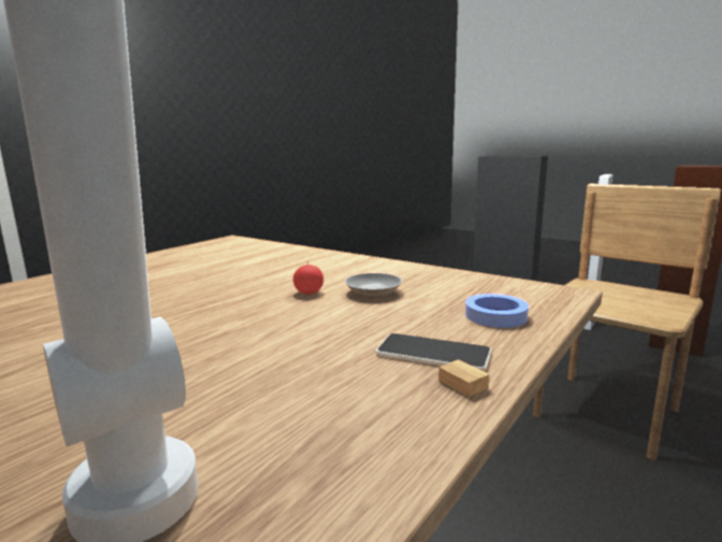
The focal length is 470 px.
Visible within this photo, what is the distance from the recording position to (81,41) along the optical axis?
0.845 feet

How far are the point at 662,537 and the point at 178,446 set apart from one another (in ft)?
4.63

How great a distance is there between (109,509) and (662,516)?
1.53 metres

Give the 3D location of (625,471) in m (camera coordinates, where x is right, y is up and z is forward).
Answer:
(0.845, -0.641, 1.548)

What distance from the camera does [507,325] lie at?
79.3 cm

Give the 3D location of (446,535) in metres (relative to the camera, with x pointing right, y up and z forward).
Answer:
(0.232, -0.719, 1.299)

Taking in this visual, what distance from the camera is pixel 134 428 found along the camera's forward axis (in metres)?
0.37

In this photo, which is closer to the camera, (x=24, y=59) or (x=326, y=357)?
(x=24, y=59)

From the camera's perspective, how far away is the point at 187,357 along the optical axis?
2.280ft

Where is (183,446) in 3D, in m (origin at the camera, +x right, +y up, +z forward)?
(-0.165, -0.163, 0.433)

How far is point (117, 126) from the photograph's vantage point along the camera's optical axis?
288 millimetres

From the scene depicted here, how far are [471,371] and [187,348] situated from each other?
426 millimetres

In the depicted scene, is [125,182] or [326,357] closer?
[125,182]

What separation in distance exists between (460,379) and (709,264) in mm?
2212

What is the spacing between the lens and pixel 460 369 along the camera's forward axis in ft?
2.00

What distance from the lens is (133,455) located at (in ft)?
1.22

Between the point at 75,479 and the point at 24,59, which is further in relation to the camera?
the point at 75,479

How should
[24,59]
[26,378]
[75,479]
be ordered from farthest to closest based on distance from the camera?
[26,378] → [75,479] → [24,59]

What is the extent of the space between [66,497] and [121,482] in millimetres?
48

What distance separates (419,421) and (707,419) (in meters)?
1.82

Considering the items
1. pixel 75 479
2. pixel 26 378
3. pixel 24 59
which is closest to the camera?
pixel 24 59

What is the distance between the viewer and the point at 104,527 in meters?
0.35

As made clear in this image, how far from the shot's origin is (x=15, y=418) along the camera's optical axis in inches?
21.27
